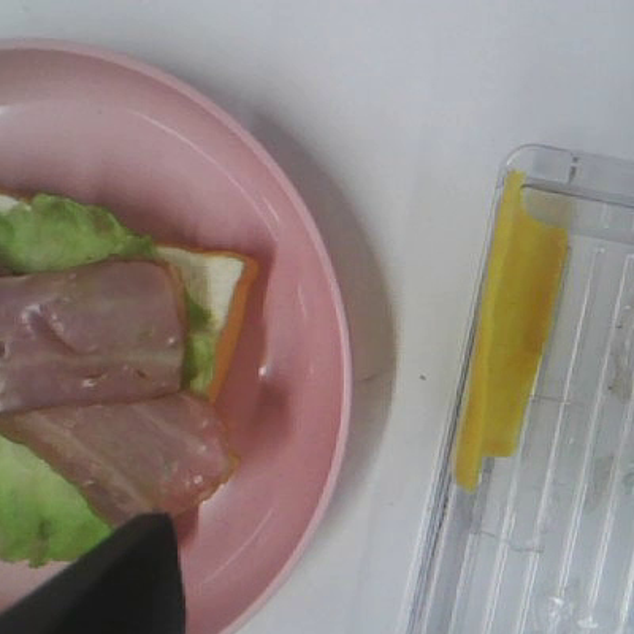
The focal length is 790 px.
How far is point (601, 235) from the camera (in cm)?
27.1
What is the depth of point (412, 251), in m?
0.274
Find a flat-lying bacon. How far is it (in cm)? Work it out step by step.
Position in the image: (91, 333)
Edge pixels: (43, 272), (59, 404)
Size in pixels = sqrt((59 - 43)**2 + (404 - 272)**2) = 133 px
Actual size ~ 4.1 cm
Depth = focal length * actual size / size in pixels = 790 * 4.1 / 133 = 24.4 cm
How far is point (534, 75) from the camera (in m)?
0.271
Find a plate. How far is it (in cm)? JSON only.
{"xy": [91, 126], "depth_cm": 26.6}
